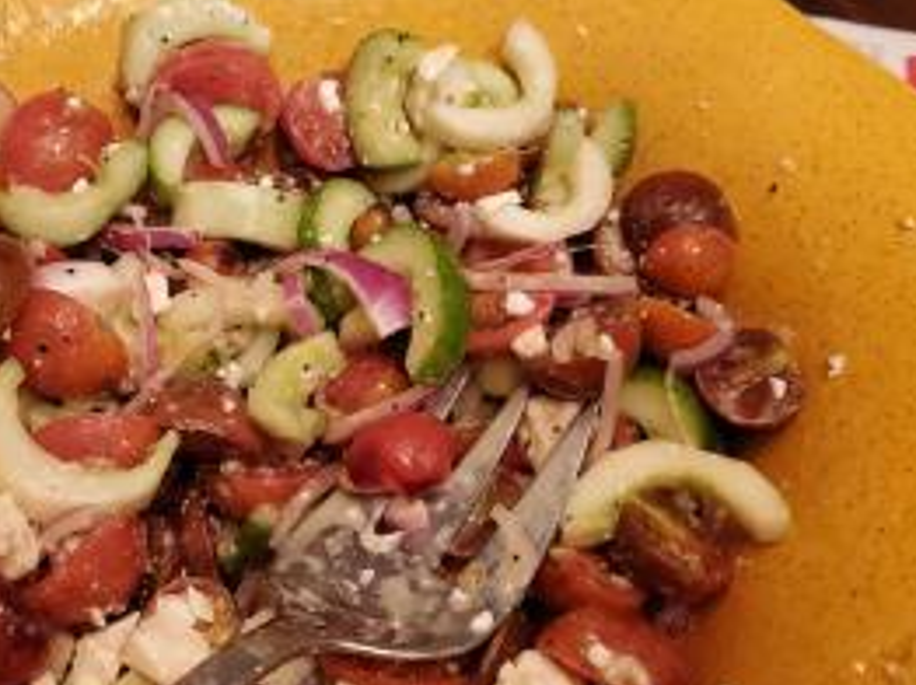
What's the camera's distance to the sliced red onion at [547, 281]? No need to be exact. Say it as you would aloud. five hundred twenty-one millimetres
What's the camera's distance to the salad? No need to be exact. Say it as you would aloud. five hundred five millimetres
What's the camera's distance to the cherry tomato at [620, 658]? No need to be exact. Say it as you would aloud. four hundred sixty-two millimetres
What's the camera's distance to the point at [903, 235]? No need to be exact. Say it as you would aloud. five hundred ten millimetres
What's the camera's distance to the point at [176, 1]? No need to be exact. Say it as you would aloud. five hundred fifty-eight millimetres
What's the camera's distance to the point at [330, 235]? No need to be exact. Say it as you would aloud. five hundred twenty-eight millimetres
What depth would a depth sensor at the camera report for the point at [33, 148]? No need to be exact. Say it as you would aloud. five hundred thirty-four millimetres
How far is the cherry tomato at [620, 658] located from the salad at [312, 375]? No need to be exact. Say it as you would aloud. eighty-eight millimetres
